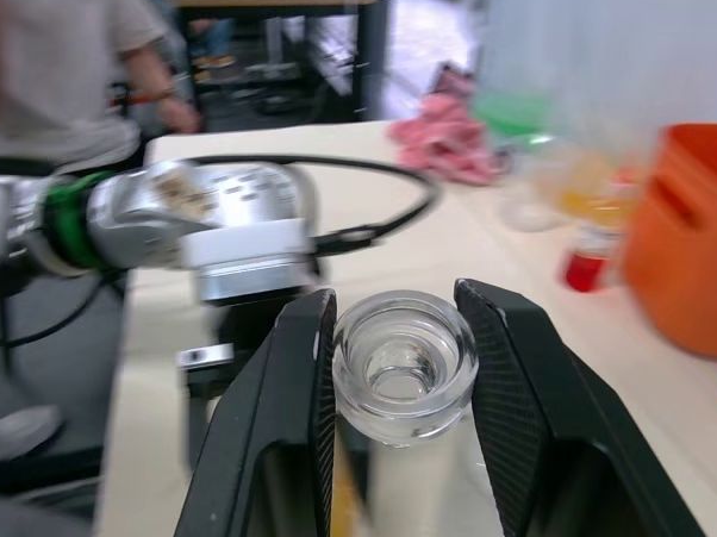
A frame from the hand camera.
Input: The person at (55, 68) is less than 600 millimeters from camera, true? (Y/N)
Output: N
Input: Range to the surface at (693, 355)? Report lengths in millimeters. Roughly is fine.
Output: 413
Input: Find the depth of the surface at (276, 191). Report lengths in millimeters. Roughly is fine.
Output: 260
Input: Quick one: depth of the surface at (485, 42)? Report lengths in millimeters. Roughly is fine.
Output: 699
